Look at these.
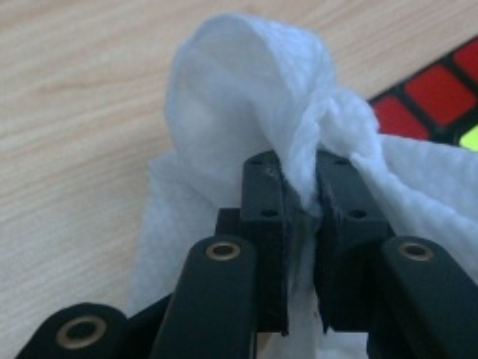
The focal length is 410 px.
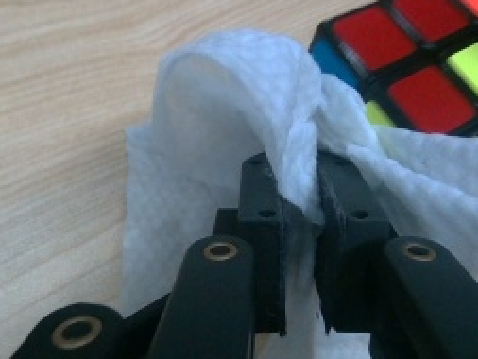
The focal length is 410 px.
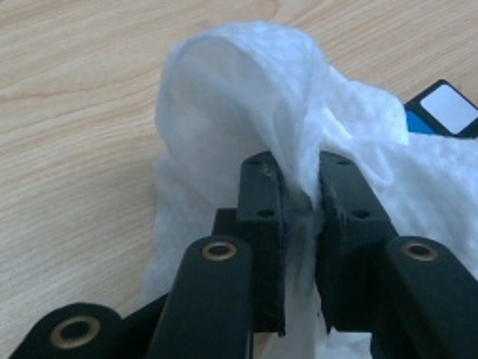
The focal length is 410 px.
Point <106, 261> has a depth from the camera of 144 mm.
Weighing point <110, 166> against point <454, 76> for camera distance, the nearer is point <110, 166>.
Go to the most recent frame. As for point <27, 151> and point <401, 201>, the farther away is point <27, 151>.
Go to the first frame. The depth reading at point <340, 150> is 89 mm.
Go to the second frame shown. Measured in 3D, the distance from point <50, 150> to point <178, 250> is 54 mm.
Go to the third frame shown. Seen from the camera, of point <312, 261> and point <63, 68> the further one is point <63, 68>.
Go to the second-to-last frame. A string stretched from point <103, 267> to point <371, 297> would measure 75 mm.
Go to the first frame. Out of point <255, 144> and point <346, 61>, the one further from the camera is point <346, 61>.
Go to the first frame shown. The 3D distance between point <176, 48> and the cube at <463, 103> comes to 118 mm.
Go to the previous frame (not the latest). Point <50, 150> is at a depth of 129 mm.
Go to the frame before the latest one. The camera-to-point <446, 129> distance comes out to 76 mm.
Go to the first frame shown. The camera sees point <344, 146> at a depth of 88 mm.
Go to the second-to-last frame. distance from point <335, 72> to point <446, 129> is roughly 25 mm
